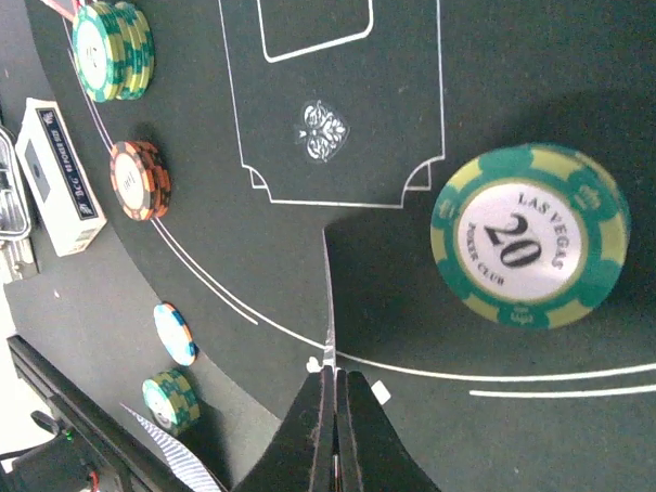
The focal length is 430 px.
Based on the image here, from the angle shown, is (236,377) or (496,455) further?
(236,377)

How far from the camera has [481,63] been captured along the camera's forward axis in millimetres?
103

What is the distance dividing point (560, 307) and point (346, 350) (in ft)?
0.282

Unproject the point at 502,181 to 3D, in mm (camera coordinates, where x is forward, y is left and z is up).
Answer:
(90, -37, 14)

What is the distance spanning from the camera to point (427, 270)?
12.7 cm

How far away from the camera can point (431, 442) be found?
0.145 metres

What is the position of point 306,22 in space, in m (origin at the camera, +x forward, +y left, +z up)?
(0.133, 0.007, 0.071)

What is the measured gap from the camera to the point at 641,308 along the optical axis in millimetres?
94

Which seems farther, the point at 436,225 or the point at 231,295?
the point at 231,295

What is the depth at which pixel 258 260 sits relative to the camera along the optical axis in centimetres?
18.0

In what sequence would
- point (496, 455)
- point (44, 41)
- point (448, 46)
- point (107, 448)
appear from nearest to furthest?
point (448, 46)
point (496, 455)
point (44, 41)
point (107, 448)

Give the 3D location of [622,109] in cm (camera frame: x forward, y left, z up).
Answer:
(8.7, -6.1, 2.8)

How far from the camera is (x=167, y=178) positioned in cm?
20.8

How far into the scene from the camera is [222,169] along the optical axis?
0.589 feet

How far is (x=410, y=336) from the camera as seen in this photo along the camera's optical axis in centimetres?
13.8

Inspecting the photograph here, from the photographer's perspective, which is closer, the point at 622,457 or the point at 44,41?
the point at 622,457

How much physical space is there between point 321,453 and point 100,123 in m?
0.249

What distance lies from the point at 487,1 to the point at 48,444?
54.8 cm

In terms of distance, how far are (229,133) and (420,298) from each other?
10.0 centimetres

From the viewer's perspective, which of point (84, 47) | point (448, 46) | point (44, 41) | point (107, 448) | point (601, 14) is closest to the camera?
point (601, 14)

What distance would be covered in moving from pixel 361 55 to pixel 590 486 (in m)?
0.134

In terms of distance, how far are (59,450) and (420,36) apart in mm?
519

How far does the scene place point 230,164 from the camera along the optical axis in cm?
17.5
